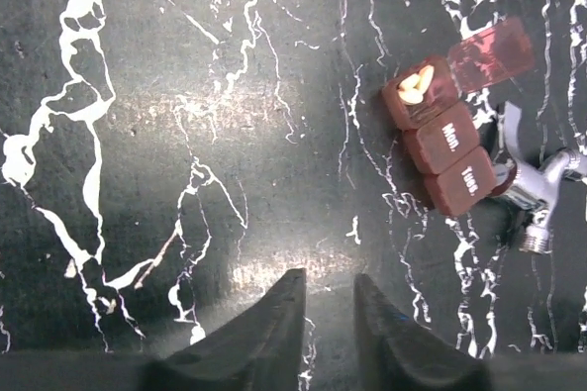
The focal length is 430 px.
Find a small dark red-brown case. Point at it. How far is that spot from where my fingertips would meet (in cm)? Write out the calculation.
Where the fingertips would meet: at (326, 282), depth ≈ 14.9 cm
Small dark red-brown case: at (462, 185), depth ≈ 24.6 cm
Forward = object depth − fingertip depth = 24.6 − 14.9 = 9.7 cm
Right of the fingertips ≈ 7.7 cm
Down from the fingertips ≈ -4.4 cm
Distance = √(forward² + right² + down²) = √(9.7² + 7.7² + (-4.4)²) = 13.1 cm
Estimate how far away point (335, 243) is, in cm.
24.0
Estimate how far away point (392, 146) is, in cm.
24.9
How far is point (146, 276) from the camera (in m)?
0.199
